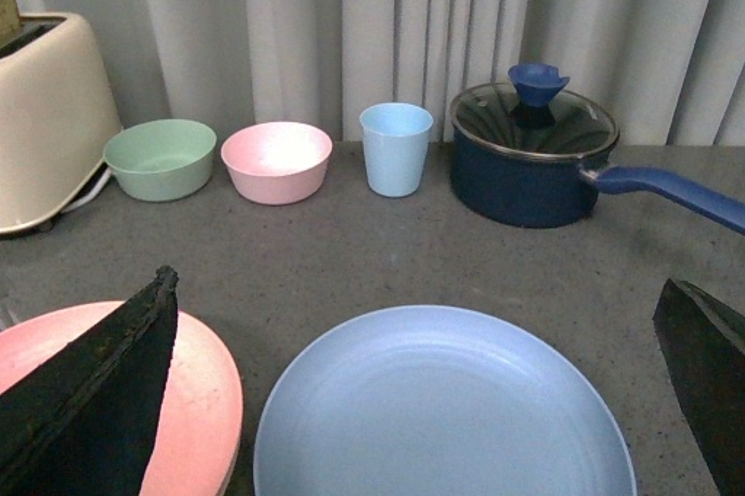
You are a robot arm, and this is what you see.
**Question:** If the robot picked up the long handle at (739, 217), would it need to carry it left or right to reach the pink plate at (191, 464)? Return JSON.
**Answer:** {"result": "left"}

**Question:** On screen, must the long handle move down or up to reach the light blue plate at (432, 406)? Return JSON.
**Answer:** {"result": "down"}

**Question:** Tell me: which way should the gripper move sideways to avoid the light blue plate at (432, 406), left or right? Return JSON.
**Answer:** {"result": "left"}

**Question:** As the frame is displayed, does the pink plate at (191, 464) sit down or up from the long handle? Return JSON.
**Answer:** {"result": "down"}

